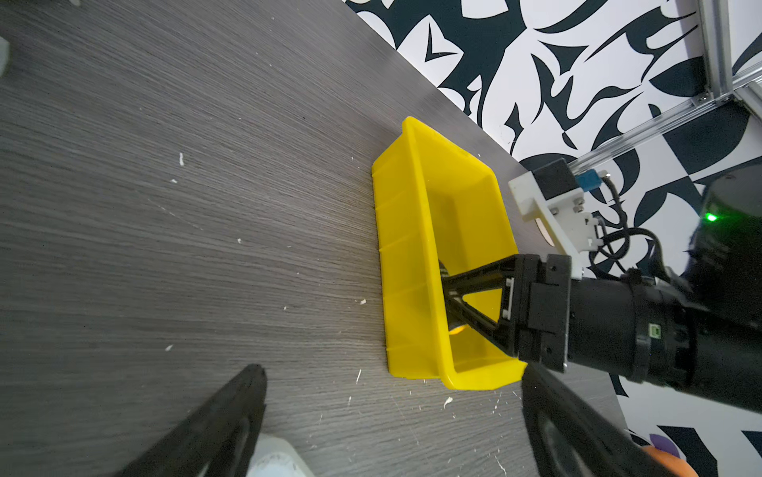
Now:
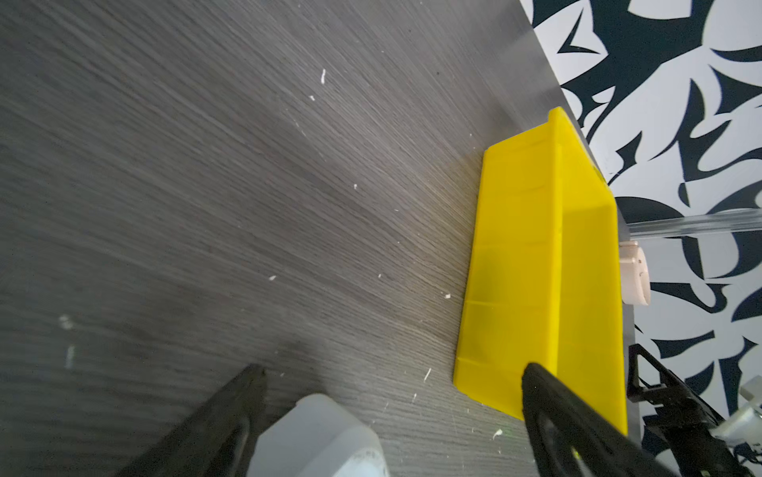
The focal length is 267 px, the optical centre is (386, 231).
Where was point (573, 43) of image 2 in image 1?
[433, 51]
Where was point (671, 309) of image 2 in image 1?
hidden
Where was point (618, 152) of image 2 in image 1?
[506, 124]
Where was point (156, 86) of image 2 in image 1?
[1, 224]
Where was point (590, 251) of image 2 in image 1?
[484, 218]
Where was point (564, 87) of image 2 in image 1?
[442, 87]
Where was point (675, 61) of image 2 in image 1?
[514, 44]
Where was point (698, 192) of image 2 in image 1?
[577, 136]
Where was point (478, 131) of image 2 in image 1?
[359, 153]
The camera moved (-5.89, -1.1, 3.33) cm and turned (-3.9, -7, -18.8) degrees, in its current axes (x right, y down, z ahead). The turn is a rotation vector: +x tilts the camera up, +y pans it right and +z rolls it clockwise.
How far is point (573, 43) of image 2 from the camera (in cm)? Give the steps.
Match in image 1: (433, 51)
Lens distortion: small, but non-square pixels can throw off triangulation
Depth by eye: about 47.8 cm
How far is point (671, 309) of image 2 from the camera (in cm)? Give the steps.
Match in image 1: hidden, so can't triangulate
Depth by eye: about 65.5 cm
